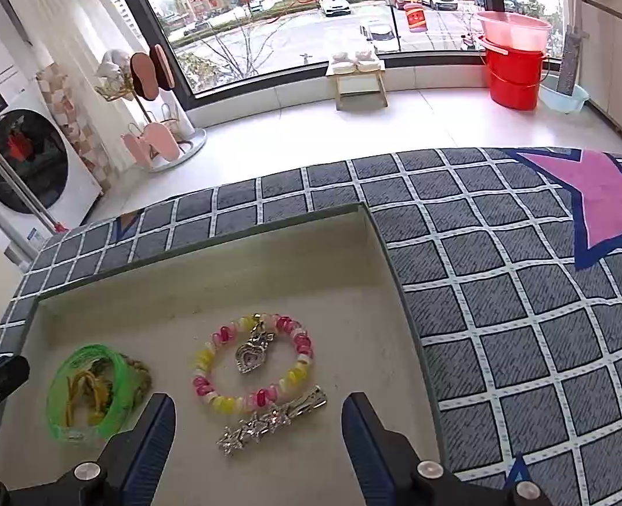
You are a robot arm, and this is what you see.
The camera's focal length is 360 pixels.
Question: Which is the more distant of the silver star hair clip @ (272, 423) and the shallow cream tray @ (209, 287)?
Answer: the shallow cream tray

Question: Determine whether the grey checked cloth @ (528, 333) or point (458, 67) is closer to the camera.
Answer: the grey checked cloth @ (528, 333)

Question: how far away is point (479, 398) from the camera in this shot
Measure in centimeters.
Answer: 16.2 cm

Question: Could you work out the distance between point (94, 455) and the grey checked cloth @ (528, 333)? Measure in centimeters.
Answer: 28.1 cm

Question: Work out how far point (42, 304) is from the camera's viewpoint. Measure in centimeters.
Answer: 24.9 cm

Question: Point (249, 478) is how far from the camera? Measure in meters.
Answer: 0.152 m

